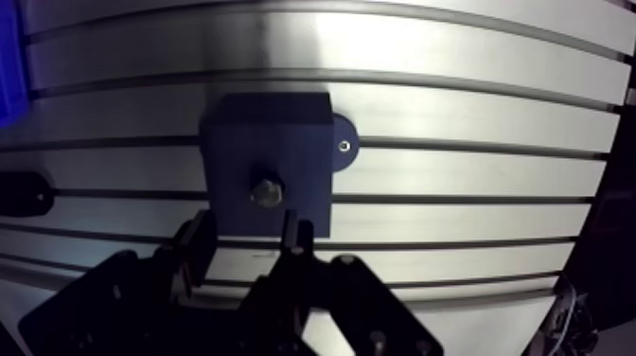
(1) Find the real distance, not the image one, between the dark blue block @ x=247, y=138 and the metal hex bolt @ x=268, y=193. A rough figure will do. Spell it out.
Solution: Three centimetres.
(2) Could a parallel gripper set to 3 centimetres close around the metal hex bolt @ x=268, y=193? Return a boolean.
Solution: True
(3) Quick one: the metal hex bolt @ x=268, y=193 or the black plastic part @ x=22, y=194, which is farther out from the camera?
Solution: The black plastic part.
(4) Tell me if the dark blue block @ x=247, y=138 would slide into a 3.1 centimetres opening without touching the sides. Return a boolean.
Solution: False
